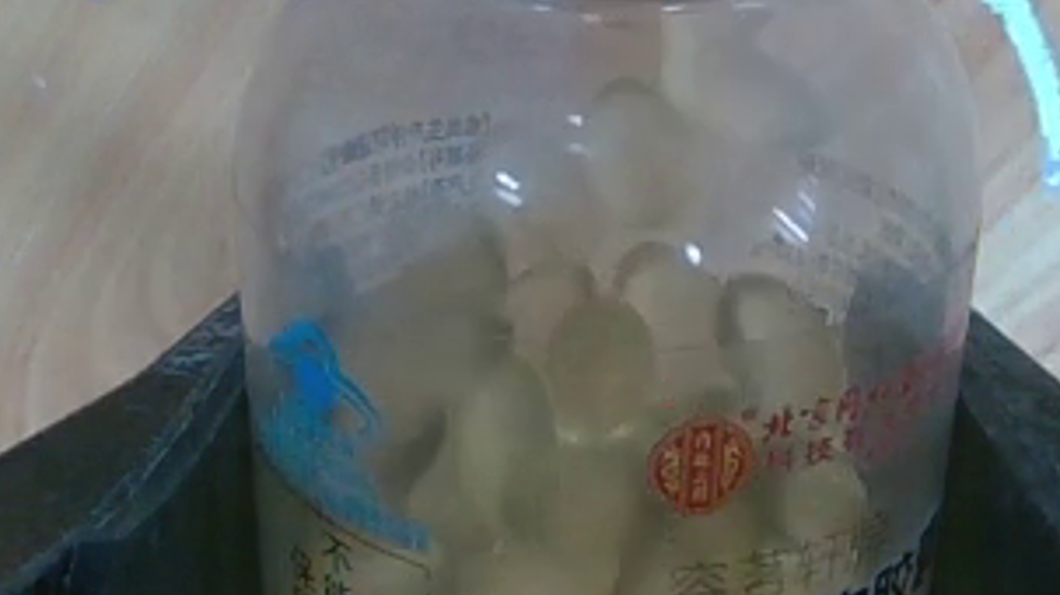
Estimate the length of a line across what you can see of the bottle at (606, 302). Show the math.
True size ≈ 4.5 cm
Edges: (246, 302), (967, 302)
Apparent size = 967 - 246 = 721 px
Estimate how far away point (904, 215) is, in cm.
8.8
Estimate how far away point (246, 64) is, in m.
0.191
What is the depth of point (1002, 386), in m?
0.110
